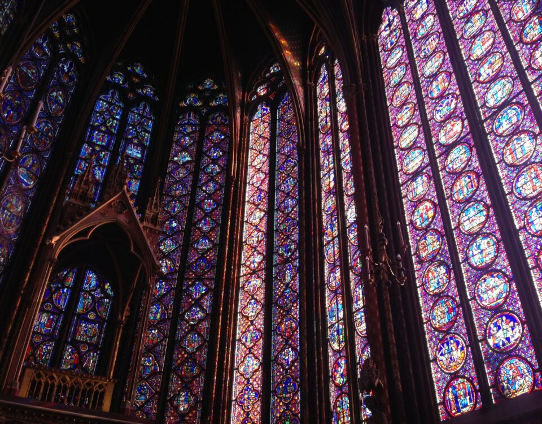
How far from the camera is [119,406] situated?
1115cm

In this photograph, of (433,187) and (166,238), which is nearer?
(433,187)

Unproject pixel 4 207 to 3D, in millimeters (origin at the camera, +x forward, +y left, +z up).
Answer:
(11602, 5451, 87)

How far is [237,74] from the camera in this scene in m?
16.0

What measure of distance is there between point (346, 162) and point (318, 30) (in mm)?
4806

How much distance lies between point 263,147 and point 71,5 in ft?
18.7

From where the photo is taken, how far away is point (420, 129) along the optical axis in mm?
10016

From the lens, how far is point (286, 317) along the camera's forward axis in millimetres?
11602

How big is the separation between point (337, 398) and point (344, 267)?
2.34m

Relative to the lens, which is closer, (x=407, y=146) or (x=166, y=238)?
(x=407, y=146)

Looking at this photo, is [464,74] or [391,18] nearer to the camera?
[464,74]

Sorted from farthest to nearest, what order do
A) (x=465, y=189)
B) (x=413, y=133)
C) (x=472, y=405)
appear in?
(x=413, y=133) → (x=465, y=189) → (x=472, y=405)

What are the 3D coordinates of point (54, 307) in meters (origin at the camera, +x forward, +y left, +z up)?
(11.90, 4.55, -2.01)

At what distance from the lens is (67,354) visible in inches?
450

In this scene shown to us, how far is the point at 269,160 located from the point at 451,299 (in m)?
7.32

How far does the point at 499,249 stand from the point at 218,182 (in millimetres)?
8484

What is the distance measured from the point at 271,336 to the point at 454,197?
4.91 m

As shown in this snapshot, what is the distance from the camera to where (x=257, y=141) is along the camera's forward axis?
15188mm

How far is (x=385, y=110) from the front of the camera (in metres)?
11.1

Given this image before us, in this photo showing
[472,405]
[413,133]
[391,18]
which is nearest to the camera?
[472,405]

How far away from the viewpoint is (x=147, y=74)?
16.3 meters

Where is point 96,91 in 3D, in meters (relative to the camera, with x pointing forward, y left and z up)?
(14.32, 4.40, 3.03)

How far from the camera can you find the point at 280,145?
571 inches
